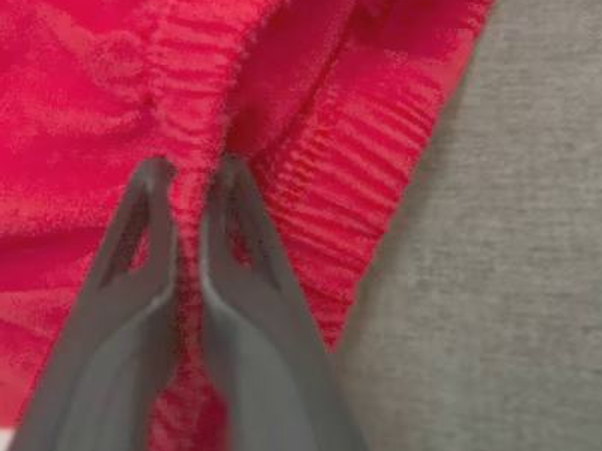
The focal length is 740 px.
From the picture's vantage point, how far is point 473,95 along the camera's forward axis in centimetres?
13.7

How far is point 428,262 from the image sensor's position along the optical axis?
0.122 metres

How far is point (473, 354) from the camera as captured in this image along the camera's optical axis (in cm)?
11.3

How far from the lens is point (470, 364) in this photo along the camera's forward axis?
0.112 m

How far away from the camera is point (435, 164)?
0.132 metres

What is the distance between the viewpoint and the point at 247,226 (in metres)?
0.097

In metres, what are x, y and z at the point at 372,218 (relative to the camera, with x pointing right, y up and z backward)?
(0.012, 0.001, -0.129)

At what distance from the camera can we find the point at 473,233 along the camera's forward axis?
0.402ft

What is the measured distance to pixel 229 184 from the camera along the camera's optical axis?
10.1cm

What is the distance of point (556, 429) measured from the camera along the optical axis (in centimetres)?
10.6

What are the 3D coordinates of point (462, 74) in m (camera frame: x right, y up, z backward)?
(0.030, 0.029, -0.140)

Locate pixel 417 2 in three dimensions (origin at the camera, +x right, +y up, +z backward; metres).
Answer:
(0.023, 0.045, -0.148)
